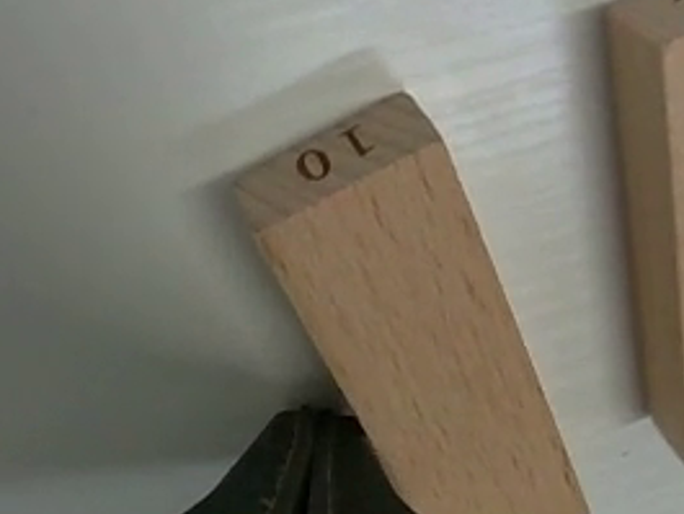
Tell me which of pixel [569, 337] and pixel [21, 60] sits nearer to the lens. pixel [21, 60]
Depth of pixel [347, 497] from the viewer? roughly 10.3 centimeters
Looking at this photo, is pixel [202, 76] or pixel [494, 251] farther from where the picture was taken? pixel [494, 251]
